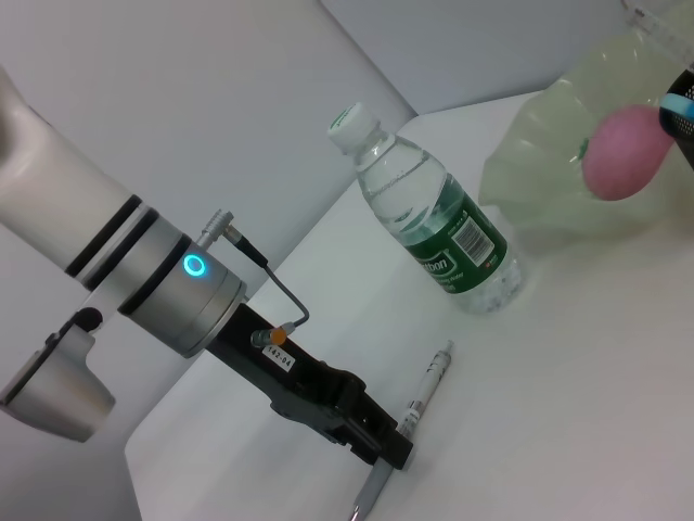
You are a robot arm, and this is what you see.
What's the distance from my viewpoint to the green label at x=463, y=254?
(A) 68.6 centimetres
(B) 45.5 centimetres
(B)

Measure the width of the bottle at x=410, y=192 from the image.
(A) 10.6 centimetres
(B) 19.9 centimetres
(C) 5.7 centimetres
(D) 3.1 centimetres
(C)

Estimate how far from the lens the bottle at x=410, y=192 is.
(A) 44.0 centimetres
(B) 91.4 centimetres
(A)

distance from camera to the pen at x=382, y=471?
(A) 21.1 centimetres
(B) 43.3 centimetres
(B)

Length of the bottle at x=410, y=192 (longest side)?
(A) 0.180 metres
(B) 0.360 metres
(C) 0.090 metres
(A)

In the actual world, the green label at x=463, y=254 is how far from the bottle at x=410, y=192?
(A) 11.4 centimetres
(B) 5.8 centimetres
(B)

